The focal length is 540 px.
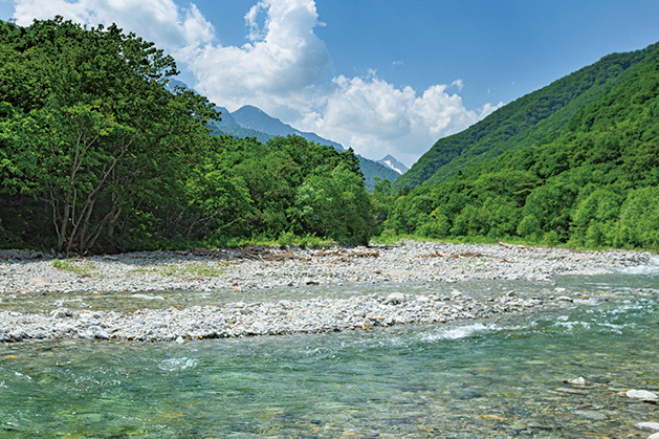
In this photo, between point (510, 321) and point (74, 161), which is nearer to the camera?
point (510, 321)

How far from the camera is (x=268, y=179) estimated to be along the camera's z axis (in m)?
46.8

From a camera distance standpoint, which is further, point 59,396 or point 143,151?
point 143,151

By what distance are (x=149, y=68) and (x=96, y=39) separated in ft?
10.3

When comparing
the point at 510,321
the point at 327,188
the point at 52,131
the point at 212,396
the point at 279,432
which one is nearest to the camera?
the point at 279,432

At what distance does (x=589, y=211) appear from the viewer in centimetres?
5945

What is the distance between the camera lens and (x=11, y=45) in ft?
93.0

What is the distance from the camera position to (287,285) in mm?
20964

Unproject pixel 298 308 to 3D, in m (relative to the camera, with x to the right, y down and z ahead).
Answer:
(-0.95, 2.37, 14.59)

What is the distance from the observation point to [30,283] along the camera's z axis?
1698 cm

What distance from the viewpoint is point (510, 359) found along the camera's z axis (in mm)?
10549

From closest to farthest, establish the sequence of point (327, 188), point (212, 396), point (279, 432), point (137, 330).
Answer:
1. point (279, 432)
2. point (212, 396)
3. point (137, 330)
4. point (327, 188)

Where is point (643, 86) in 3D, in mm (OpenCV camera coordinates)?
(43432, -19175, 89967)

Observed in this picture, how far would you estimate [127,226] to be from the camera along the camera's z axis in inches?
1343

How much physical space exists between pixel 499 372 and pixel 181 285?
12.7 m

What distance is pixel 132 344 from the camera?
33.4ft

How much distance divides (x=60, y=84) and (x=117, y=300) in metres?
15.7

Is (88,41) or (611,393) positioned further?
(88,41)

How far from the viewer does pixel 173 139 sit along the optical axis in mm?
29587

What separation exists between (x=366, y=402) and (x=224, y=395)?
1.91m

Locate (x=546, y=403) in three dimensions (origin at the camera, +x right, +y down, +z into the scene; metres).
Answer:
(2.68, 2.39, 7.84)

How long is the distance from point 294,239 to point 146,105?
65.5 feet

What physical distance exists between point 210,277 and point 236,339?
11.1 metres
